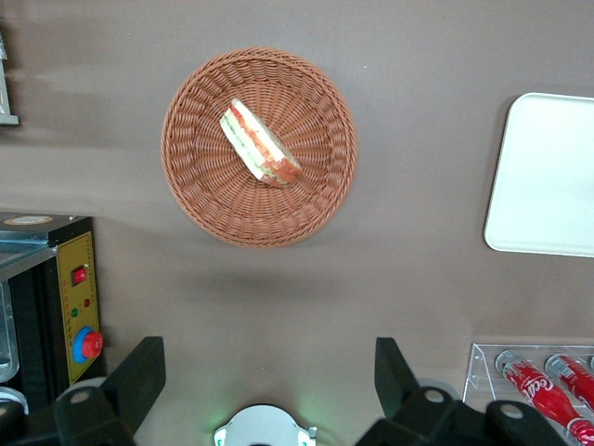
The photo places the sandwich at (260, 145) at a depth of 48.4cm.
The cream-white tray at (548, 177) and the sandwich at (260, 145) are 49.2cm apart.
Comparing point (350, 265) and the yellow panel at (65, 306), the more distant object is point (350, 265).
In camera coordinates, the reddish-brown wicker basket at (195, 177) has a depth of 57.9cm.
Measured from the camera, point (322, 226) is 56.4cm away.
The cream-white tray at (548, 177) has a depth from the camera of 60.8cm.
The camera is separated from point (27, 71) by 55.4cm.
